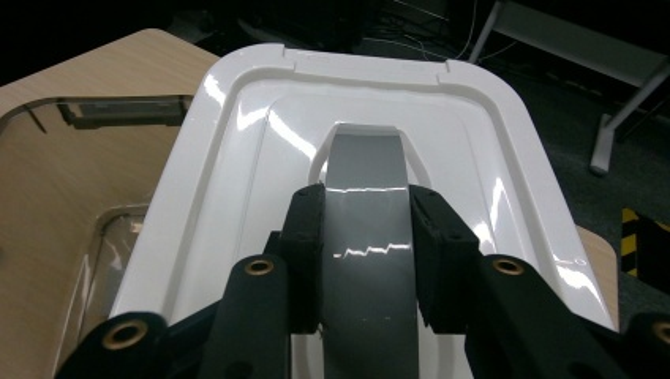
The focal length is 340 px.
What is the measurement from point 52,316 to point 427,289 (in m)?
0.35

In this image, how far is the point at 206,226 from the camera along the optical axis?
0.13m

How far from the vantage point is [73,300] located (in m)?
0.31

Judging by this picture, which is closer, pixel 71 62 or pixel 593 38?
pixel 71 62

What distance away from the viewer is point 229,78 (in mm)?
180

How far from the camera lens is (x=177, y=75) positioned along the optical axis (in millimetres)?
534

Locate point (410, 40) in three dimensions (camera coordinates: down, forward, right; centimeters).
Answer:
(-91.8, 208.5, 46.7)

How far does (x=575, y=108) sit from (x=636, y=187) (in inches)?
21.58

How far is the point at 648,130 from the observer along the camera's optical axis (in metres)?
1.76

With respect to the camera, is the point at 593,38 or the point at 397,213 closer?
the point at 397,213

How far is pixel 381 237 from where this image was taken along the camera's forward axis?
0.09m

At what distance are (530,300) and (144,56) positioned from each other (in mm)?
645

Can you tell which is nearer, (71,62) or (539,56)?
(71,62)

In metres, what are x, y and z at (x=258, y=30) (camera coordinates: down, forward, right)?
(-0.855, 1.827, -0.402)

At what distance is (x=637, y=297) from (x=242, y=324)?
1.48m

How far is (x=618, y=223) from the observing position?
51.47 inches

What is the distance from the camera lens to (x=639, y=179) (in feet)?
4.91

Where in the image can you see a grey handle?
(367, 237)
